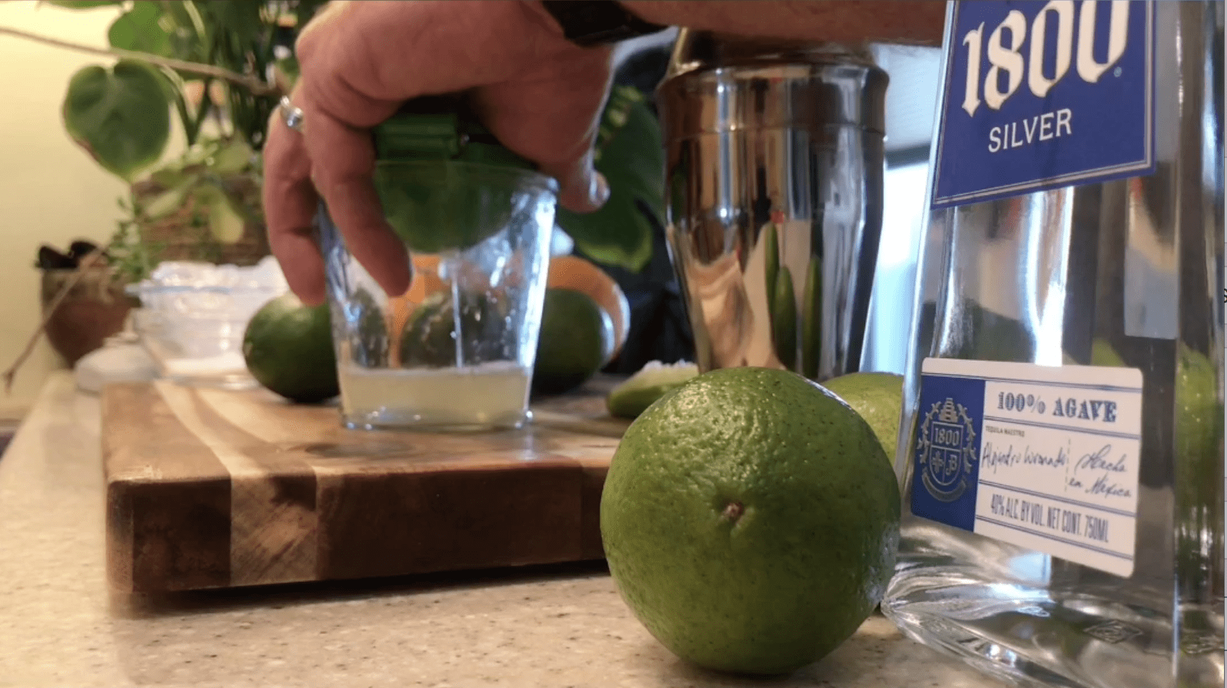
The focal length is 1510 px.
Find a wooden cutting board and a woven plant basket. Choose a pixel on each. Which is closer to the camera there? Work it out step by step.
Wooden cutting board: at (337, 491), depth ≈ 53.2 cm
Woven plant basket: at (196, 227), depth ≈ 114.2 cm
Comparison: 53.2 < 114.2
Answer: wooden cutting board
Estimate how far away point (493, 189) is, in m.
0.711
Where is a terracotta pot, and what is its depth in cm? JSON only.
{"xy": [83, 311], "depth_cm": 151.6}
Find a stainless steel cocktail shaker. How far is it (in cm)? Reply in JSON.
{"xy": [774, 198], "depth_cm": 63.4}
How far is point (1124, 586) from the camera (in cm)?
41.7
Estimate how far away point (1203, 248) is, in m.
0.411
